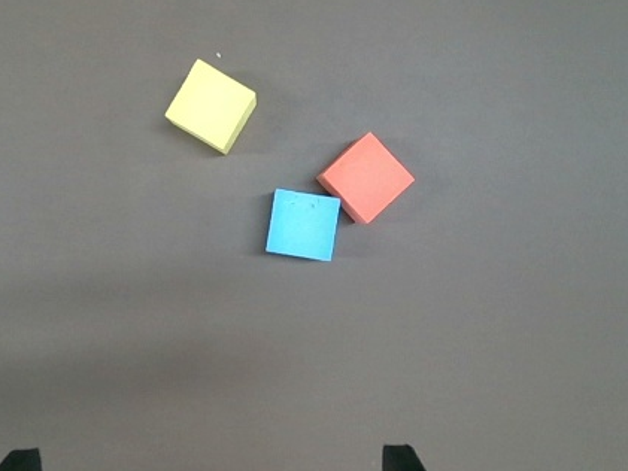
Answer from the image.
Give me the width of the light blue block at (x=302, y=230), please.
around 62 mm
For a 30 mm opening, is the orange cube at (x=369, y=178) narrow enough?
nope
